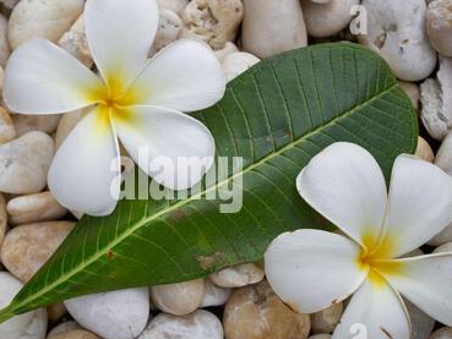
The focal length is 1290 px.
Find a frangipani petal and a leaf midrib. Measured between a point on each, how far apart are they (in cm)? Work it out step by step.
Frangipani petal: at (88, 168), depth ≈ 48.9 cm
Leaf midrib: at (190, 200), depth ≈ 50.7 cm
Gap in the image plane ≈ 4.1 cm
Depth gap = 50.7 - 48.9 = 1.8 cm
Distance = √(gap in the image plane² + depth gap²) = √(4.1² + 1.8²) = 4.5 cm
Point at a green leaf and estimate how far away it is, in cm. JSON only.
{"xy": [268, 175], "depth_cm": 51.3}
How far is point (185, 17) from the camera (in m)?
0.550
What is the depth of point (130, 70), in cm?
50.1
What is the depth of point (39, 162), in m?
0.528
